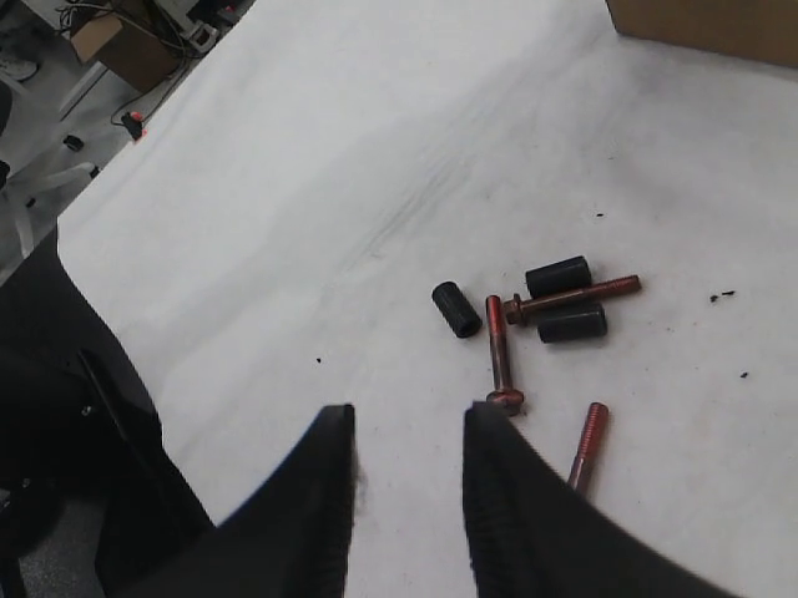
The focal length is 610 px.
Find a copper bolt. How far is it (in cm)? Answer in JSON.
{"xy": [519, 310], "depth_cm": 34.5}
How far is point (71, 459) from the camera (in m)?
0.47
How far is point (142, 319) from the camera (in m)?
0.53
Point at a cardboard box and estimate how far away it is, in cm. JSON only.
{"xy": [129, 50], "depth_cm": 209.2}
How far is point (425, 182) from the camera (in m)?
0.44
